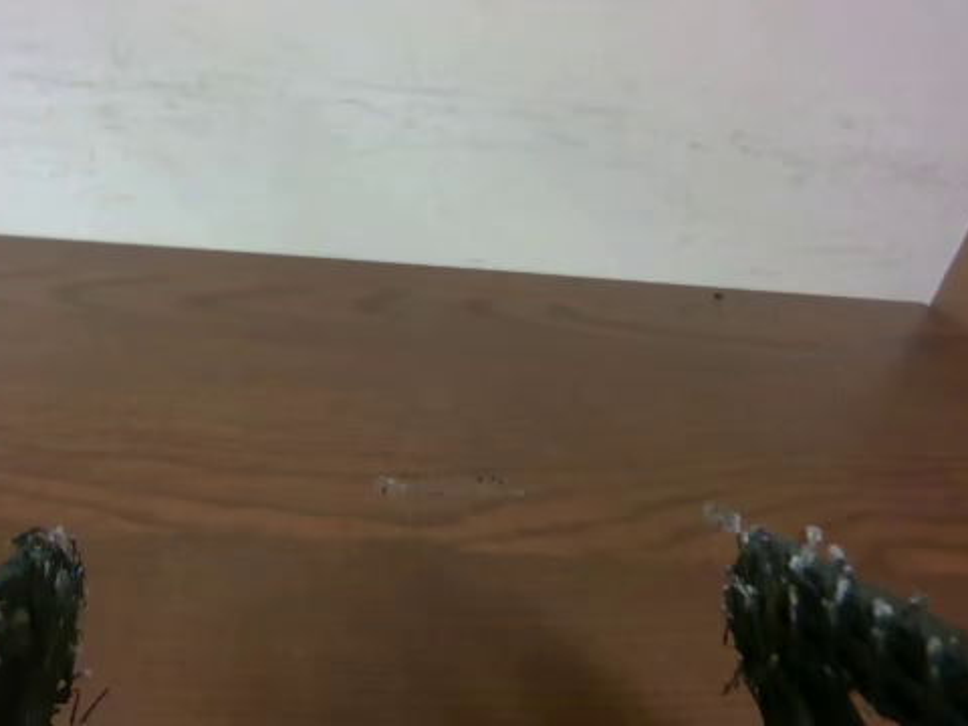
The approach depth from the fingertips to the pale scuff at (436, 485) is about 0.229 metres.
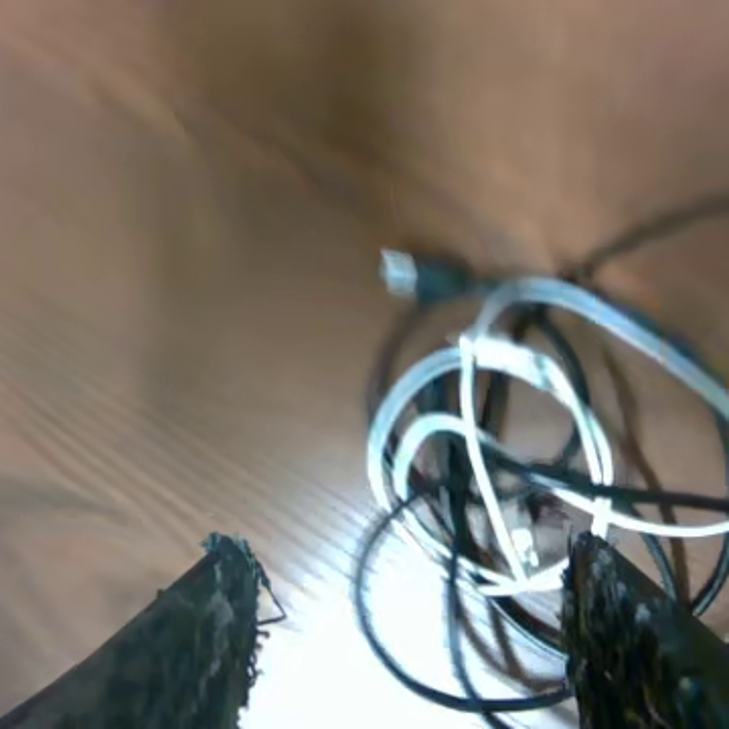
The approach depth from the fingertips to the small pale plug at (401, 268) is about 0.204 metres.
